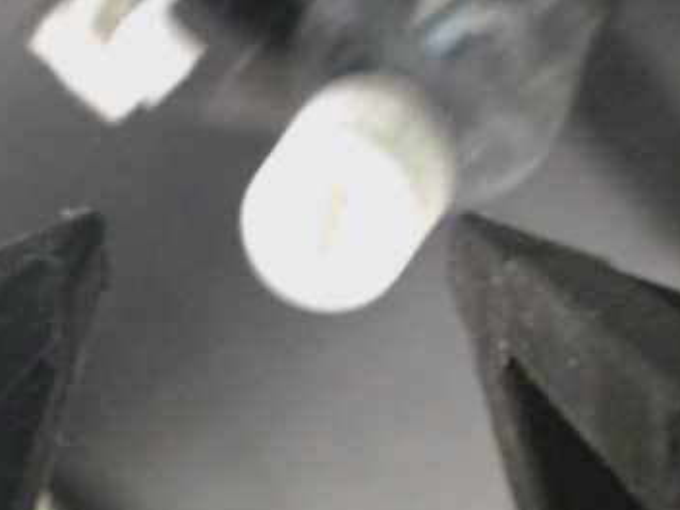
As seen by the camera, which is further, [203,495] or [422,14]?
[203,495]

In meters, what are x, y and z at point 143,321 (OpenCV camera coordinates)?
(-0.075, 0.026, 0.481)

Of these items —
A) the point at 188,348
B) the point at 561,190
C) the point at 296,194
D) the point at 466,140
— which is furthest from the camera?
the point at 188,348

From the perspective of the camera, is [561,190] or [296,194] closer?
[296,194]

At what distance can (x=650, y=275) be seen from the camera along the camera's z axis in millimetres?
413

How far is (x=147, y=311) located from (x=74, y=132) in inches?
2.95

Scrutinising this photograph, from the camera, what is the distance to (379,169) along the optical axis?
21.0cm

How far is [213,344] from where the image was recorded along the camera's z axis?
0.477 metres

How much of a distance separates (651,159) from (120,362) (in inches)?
8.62

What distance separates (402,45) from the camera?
0.872ft

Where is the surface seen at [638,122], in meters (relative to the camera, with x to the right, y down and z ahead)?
(0.092, -0.041, 0.393)

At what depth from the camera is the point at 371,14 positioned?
271 millimetres

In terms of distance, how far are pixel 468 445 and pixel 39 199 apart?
184 mm

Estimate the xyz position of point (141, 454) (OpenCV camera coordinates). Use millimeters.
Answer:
(-80, 81, 510)

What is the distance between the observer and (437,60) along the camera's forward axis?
26.4 cm

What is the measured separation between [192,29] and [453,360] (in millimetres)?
186

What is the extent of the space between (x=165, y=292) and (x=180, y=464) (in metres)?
0.078

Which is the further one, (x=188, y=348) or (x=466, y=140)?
(x=188, y=348)

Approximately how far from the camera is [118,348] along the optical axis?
19.29 inches

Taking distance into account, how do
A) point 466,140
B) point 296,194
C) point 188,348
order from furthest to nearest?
point 188,348 > point 466,140 > point 296,194

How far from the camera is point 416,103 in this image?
235mm

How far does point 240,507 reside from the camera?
0.506 m

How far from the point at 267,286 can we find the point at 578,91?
0.135m
